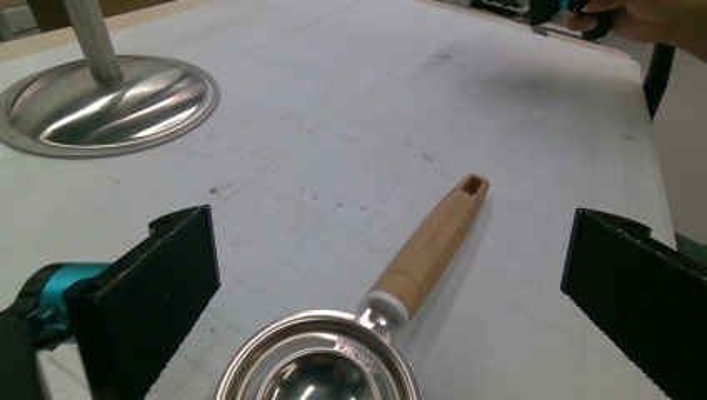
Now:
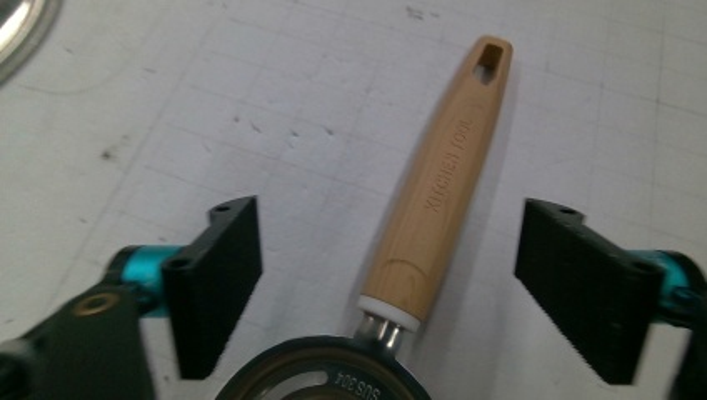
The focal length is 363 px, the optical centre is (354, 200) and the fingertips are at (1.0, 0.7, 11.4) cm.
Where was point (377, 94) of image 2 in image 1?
[397, 194]
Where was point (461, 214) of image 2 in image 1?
[445, 260]
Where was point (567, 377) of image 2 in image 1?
[520, 396]
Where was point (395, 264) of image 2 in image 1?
[398, 273]
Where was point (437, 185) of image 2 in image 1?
[431, 237]
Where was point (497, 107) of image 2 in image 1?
[476, 211]
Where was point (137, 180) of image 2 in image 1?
[229, 208]
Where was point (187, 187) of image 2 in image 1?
[261, 218]
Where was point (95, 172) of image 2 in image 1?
[203, 198]
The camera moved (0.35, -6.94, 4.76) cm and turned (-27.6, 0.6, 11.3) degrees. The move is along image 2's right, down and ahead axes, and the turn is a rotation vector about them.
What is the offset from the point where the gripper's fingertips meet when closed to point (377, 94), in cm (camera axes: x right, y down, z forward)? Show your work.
In image 1: (397, 194)
Lens distortion: small
Corrected for the turn = (397, 194) rotated by (27.6, -0.6, -11.3) degrees = (378, -6)
Disparity in y = -6 - 94 = -100 px
Pixels from centre = -6 - 200 = -206 px
Depth = (focal length · move down - pixels from centre · move ahead) / disparity = (363 · (-6.94) - (-206) · 4.76) / (-100) = (-2519.22 - (-980.56)) / (-100) = -1538.66 / (-100) = 15.4 cm
Right of the camera = (x - centre x) · depth / focal length = (377 - 354) · 15.4 / 363 = 1.0 cm
Down from the camera = (y - centre y) · depth / focal length = (94 - 200) · 15.4 / 363 = -4.5 cm
Offset = (right, down, depth) - fingertips = (1.0, -4.5, 15.4) - (1.0, 0.7, 11.4) = (0.0, -5.2, 4.0) cm
Is that point where the fingertips would close? no
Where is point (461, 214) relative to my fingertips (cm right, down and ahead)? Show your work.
In image 1: (445, 260)
Lens distortion: small
Corrected for the turn = (445, 260) rotated by (27.6, -0.6, -11.3) degrees = (438, 62)
Disparity in y = 62 - 214 = -152 px
Pixels from centre = 62 - 200 = -138 px
Depth = (focal length · move down - pixels from centre · move ahead) / disparity = (363 · (-6.94) - (-138) · 4.76) / (-152) = (-2519.22 - (-656.88)) / (-152) = -1862.34 / (-152) = 12.3 cm
Right of the camera = (x - centre x) · depth / focal length = (461 - 354) · 12.3 / 363 = 3.6 cm
Down from the camera = (y - centre y) · depth / focal length = (214 - 200) · 12.3 / 363 = 0.5 cm
Offset = (right, down, depth) - fingertips = (3.6, 0.5, 12.3) - (1.0, 0.7, 11.4) = (2.6, -0.2, 0.9) cm
Is that point where the fingertips would close? maybe
